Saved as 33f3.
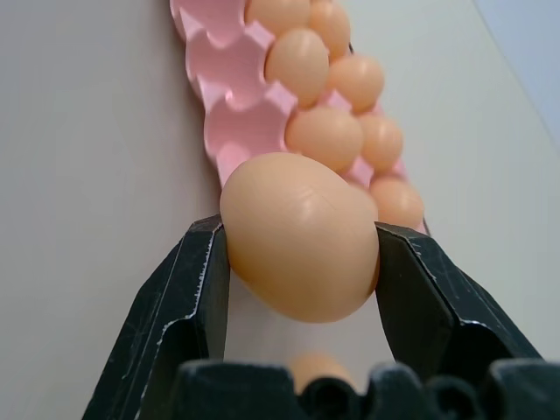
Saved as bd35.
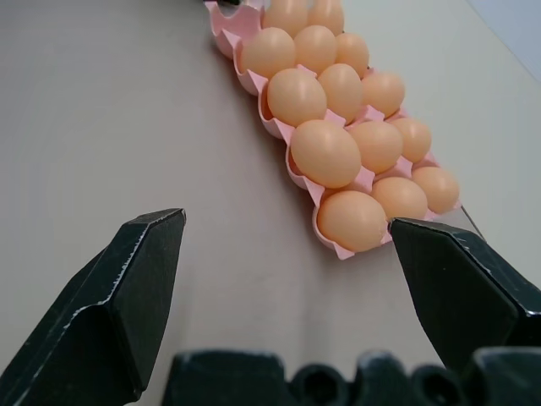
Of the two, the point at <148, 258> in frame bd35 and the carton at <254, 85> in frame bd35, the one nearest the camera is the point at <148, 258> in frame bd35.
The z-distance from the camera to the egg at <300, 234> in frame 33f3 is 8.2 centimetres.
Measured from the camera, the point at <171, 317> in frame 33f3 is 6.0 centimetres away.
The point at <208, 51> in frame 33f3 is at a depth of 17.9 centimetres.
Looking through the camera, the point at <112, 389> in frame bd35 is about 6.3 centimetres away.
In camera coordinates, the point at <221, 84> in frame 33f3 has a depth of 18.4 centimetres.
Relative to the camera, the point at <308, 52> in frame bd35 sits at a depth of 25.5 centimetres.
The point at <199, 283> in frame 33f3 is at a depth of 6.5 centimetres.
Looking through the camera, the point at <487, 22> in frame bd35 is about 54.8 centimetres away.
